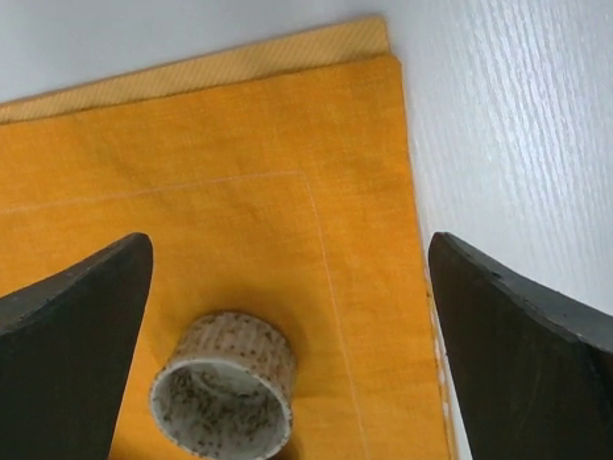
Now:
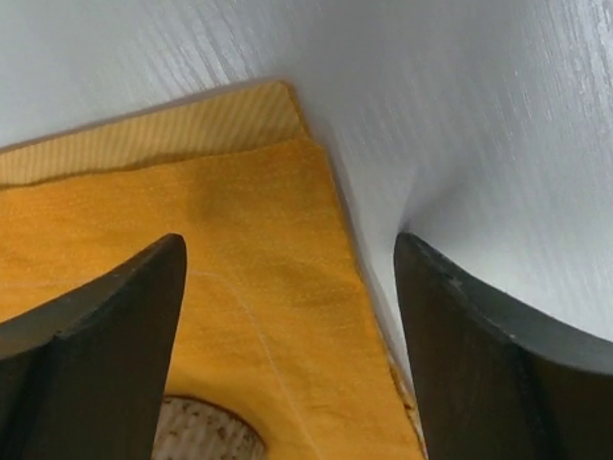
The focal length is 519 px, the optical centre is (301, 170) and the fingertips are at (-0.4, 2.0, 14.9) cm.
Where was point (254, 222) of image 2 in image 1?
[340, 122]
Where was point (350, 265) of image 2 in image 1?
[405, 156]
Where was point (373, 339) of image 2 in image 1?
[413, 221]
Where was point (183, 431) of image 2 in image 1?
[239, 331]
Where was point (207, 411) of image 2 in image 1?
[255, 320]
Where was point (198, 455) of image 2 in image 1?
[254, 346]
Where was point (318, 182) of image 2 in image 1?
[395, 87]
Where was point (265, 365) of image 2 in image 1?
[318, 262]
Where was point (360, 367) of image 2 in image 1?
[399, 249]
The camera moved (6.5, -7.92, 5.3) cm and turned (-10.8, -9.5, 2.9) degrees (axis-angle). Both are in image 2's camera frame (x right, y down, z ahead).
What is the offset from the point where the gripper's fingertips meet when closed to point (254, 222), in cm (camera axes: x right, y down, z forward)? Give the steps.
Match in image 1: (340, 122)
Lens distortion: small
Corrected for the turn = (340, 122) rotated by (10.8, 9.5, -2.9) degrees = (427, 13)
Disparity in y = 13 - 222 = -209 px
Pixels from centre = 13 - 170 = -157 px
Depth = (focal length * move down - pixels from centre * move ahead) / disparity = (519 * (-7.92) - (-157) * 5.3) / (-209) = (-4110.48 - (-832.1)) / (-209) = -3278.38 / (-209) = 15.7 cm
Right of the camera = (x - centre x) * depth / focal length = (254 - 301) * 15.7 / 519 = -1.4 cm
Down from the camera = (y - centre y) * depth / focal length = (222 - 170) * 15.7 / 519 = 1.6 cm
Offset = (right, down, depth) - fingertips = (-1.4, 1.6, 15.7) - (-0.4, 2.0, 14.9) = (-1.0, -0.4, 0.8) cm
Between the fingers? maybe
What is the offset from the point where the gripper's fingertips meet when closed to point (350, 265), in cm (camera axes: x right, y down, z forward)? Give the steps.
Match in image 1: (405, 156)
Lens distortion: small
Corrected for the turn = (405, 156) rotated by (10.8, 9.5, -2.9) degrees = (499, 45)
Disparity in y = 45 - 265 = -220 px
Pixels from centre = 45 - 170 = -125 px
Depth = (focal length * move down - pixels from centre * move ahead) / disparity = (519 * (-7.92) - (-125) * 5.3) / (-220) = (-4110.48 - (-662.5)) / (-220) = -3447.98 / (-220) = 15.7 cm
Right of the camera = (x - centre x) * depth / focal length = (350 - 301) * 15.7 / 519 = 1.5 cm
Down from the camera = (y - centre y) * depth / focal length = (265 - 170) * 15.7 / 519 = 2.9 cm
Offset = (right, down, depth) - fingertips = (1.5, 2.9, 15.7) - (-0.4, 2.0, 14.9) = (1.9, 0.9, 0.8) cm
Between the fingers? maybe
